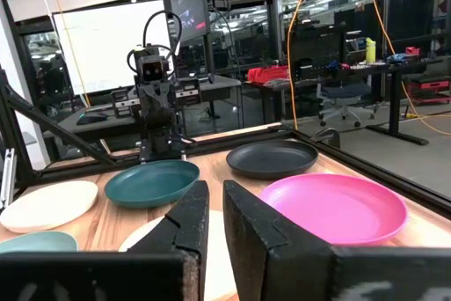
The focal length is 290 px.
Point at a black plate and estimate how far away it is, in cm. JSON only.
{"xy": [276, 159], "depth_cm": 65.4}
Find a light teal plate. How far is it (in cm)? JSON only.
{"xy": [44, 240], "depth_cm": 46.5}
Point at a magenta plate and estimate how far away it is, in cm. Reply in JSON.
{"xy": [343, 207], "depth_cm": 44.3}
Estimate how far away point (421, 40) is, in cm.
373.0
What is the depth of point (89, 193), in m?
0.625
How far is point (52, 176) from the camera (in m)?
0.755
